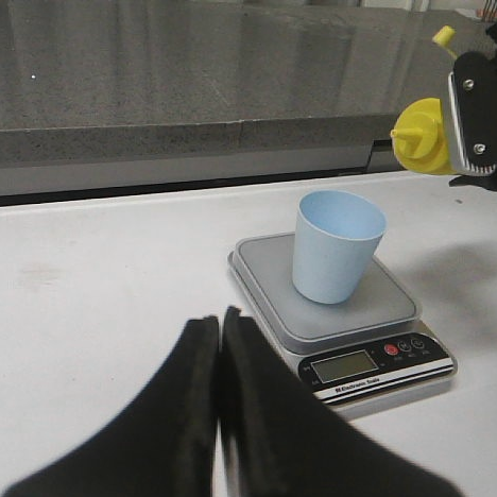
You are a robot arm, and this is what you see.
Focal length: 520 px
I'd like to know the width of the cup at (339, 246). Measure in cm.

7 centimetres

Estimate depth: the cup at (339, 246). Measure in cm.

42 centimetres

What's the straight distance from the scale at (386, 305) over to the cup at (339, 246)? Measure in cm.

10 centimetres

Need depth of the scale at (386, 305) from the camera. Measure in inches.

19 inches

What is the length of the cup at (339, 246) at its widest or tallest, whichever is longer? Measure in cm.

10 centimetres

